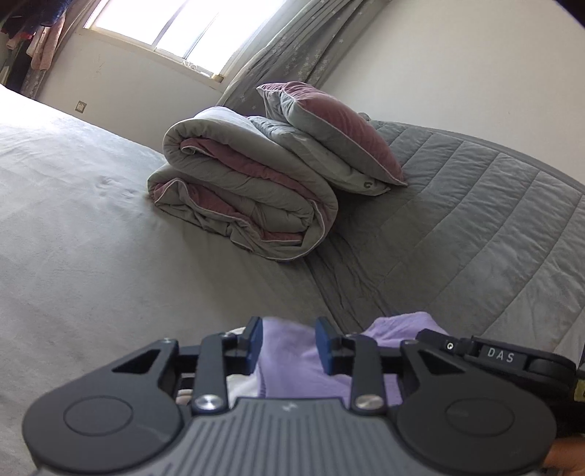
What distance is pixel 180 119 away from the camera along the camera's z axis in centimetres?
179.7

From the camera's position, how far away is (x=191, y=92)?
1.725 m

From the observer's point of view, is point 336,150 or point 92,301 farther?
point 336,150

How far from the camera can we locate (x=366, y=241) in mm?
740

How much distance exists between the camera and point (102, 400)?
52 millimetres

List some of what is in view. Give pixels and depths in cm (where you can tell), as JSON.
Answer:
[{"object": "folded purple garment", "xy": [289, 355]}, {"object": "grey bed", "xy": [73, 220], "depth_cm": 37.7}]

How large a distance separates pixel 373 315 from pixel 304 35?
2070mm

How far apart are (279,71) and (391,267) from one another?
1814 millimetres

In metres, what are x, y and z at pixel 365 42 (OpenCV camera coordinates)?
(0.603, -1.683, 1.588)

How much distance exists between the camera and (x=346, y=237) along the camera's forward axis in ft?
2.632

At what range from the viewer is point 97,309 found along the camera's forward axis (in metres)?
0.284

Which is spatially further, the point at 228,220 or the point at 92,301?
the point at 228,220

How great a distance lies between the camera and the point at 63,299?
25.4 cm

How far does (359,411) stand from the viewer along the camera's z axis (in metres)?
0.056

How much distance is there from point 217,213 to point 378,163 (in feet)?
1.495

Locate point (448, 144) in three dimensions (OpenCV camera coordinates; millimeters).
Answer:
(498, -355, 695)

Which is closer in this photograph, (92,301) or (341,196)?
(92,301)

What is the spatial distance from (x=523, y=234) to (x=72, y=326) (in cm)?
78.9
